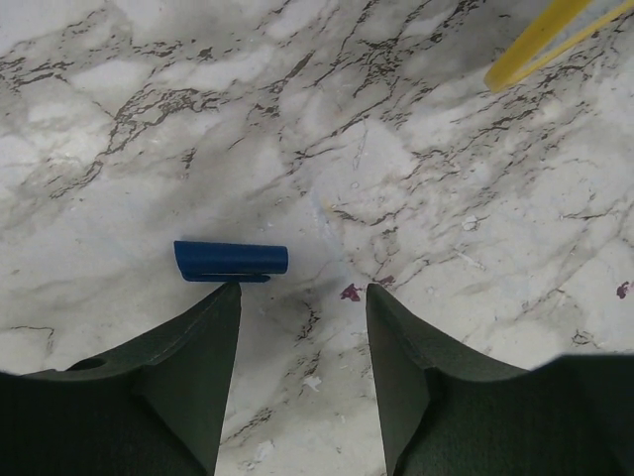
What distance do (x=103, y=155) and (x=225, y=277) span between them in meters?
0.061

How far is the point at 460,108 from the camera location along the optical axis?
15.7 cm

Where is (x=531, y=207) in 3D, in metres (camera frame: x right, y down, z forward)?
(0.098, -0.016, 0.178)

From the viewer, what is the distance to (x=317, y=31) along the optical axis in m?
0.138

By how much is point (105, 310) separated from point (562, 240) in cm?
20.6

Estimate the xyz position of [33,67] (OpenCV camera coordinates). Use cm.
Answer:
(-9.1, -5.6, 12.2)

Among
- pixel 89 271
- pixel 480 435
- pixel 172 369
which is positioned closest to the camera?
pixel 480 435

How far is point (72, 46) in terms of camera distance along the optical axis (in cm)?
12.3

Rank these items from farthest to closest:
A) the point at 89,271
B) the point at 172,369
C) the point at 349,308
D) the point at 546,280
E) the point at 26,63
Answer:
the point at 546,280 > the point at 349,308 > the point at 89,271 > the point at 26,63 > the point at 172,369

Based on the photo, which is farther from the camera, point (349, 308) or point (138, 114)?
point (349, 308)

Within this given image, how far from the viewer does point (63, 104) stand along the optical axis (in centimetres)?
12.7

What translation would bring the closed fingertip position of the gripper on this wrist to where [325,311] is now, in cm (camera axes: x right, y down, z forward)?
(0.9, 1.1, 2.0)

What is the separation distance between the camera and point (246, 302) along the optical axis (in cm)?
16.0

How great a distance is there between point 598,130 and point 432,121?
0.084 metres

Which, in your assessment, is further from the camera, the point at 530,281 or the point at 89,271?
the point at 530,281

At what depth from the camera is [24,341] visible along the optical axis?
0.475 feet

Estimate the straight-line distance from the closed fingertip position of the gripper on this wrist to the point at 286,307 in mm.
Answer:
20

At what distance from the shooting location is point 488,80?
0.397 feet

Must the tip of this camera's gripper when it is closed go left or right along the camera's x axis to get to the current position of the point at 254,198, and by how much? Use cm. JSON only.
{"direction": "left", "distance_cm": 1.9}

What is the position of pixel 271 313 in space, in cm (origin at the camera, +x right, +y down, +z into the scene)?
(-2.0, 3.0, 16.4)

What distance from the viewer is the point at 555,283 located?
194mm

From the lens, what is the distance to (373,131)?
0.499 ft

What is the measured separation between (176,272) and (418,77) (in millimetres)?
120

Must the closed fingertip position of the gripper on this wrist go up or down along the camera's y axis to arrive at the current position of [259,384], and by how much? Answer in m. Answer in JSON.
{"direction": "down", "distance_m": 0.044}

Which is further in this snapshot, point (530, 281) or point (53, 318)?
point (530, 281)

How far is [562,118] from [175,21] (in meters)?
0.161
